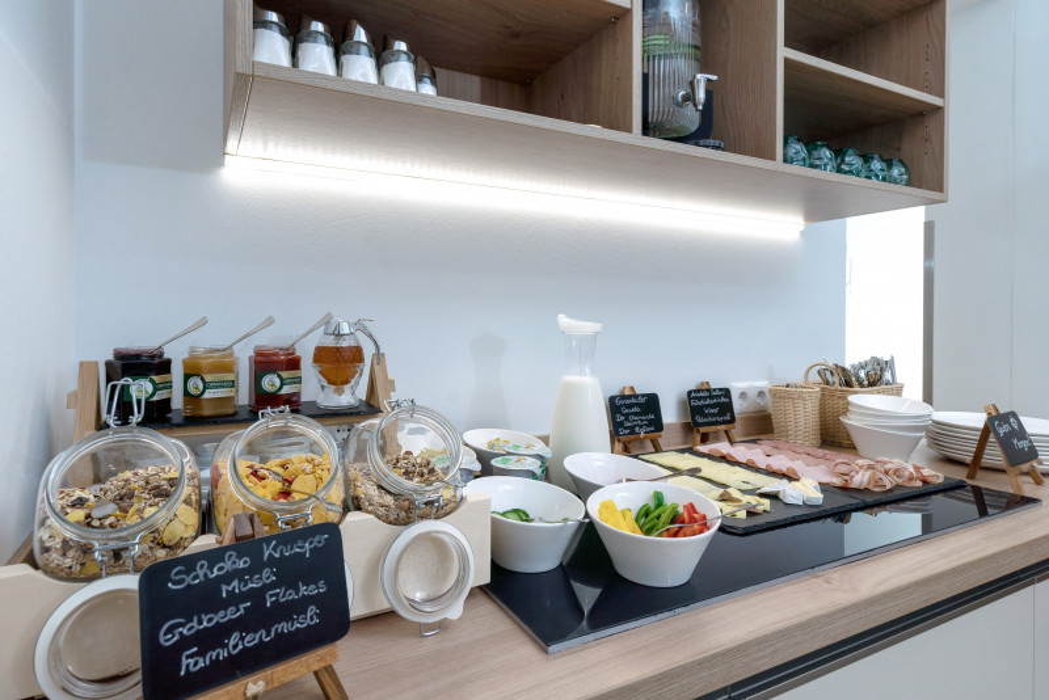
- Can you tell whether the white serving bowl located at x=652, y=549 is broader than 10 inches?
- No
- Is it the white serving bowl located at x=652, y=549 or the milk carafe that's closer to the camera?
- That would be the white serving bowl.
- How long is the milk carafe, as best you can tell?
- Around 10 inches, longest side.
